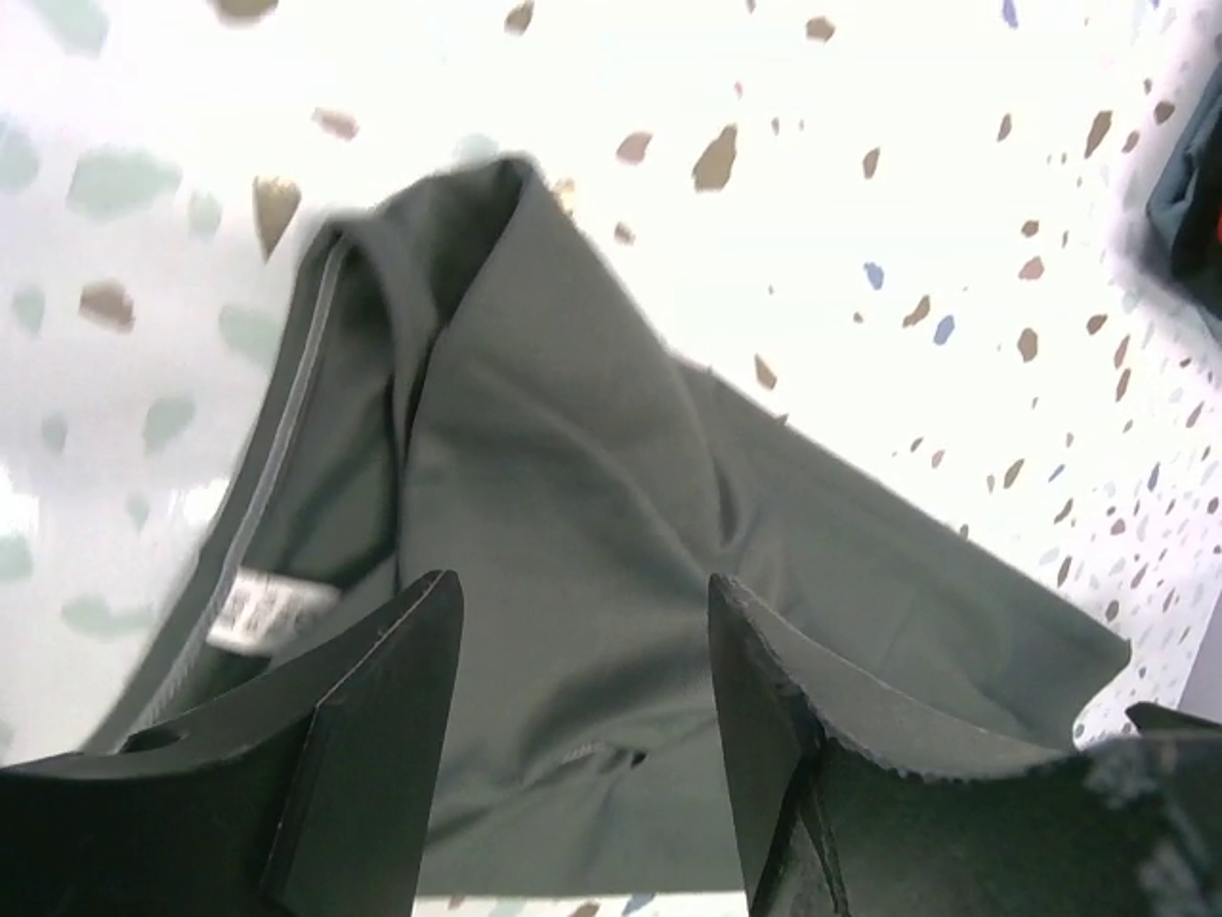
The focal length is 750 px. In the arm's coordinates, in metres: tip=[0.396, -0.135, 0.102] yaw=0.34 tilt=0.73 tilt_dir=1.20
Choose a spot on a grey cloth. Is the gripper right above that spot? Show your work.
Grey cloth: at (503, 430)
Going straight down, the gripper lands at: (448, 473)
Error right in the picture ~ 0.013 m
Error up in the picture ~ 0.013 m
Picture right, in the arm's axes = (cos(yaw), sin(yaw)) = (cos(0.34), sin(0.34)) = (0.943, 0.333)
Picture up, in the arm's axes = (-sin(yaw), cos(yaw)) = (-0.333, 0.943)
Move = error right * picture right + error up * picture up = 0.013 * (0.943, 0.333) + 0.013 * (-0.333, 0.943) = (0.008, 0.017) m
New position = tip + move = (0.396, -0.135) + (0.008, 0.017) = (0.404, -0.118) m
Length of the move = sqrt(0.008**2 + 0.017**2) = 0.019 m
Lined up (within 0.02 m)? 0.019 < 0.02, so yes
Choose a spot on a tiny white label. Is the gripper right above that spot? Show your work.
Tiny white label: at (270, 610)
Going straight down, the gripper lands at: (448, 473)
Error right in the picture ~ -0.051 m
Error up in the picture ~ -0.035 m
Picture right, in the arm's axes = (cos(yaw), sin(yaw)) = (cos(0.34), sin(0.34)) = (0.943, 0.333)
Picture up, in the arm's axes = (-sin(yaw), cos(yaw)) = (-0.333, 0.943)
Move = error right * picture right + error up * picture up = -0.051 * (0.943, 0.333) + (-0.035) * (-0.333, 0.943) = (-0.036, -0.050) m
New position = tip + move = (0.396, -0.135) + (-0.036, -0.050) = (0.360, -0.185) m
Length of the move = sqrt((-0.036)**2 + (-0.050)**2) = 0.062 m
Lined up (within 0.02 m)? 0.062 >= 0.02, so no
